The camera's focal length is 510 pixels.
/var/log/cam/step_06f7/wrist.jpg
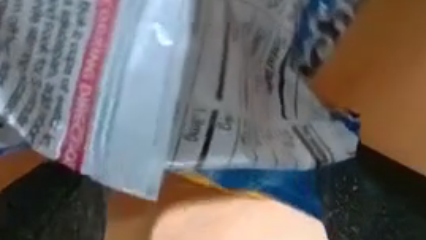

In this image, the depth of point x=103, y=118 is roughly 3 inches.
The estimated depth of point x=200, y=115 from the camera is 3 inches.
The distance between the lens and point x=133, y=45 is 3 inches.
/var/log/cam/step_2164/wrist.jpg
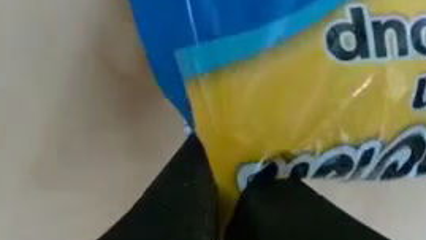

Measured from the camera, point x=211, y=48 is 4 inches away.
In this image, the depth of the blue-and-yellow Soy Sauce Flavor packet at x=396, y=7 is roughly 4 inches.
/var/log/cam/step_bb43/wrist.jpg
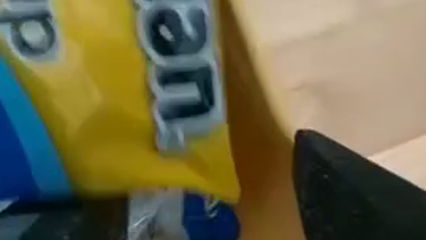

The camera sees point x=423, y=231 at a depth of 3 inches.
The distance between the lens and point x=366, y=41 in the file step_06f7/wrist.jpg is 6 inches.
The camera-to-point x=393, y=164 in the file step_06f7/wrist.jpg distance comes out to 4 inches.
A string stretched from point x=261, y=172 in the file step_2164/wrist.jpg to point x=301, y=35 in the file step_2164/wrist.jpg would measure 1 inch.
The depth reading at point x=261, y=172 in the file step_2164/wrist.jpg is 3 inches.
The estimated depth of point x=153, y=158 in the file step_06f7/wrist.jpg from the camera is 3 inches.
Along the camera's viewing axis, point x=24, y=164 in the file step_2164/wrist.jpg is 5 inches out.
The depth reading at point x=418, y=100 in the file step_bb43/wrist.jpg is 8 inches.
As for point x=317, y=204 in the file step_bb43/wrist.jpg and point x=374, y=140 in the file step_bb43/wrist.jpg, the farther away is point x=374, y=140 in the file step_bb43/wrist.jpg.
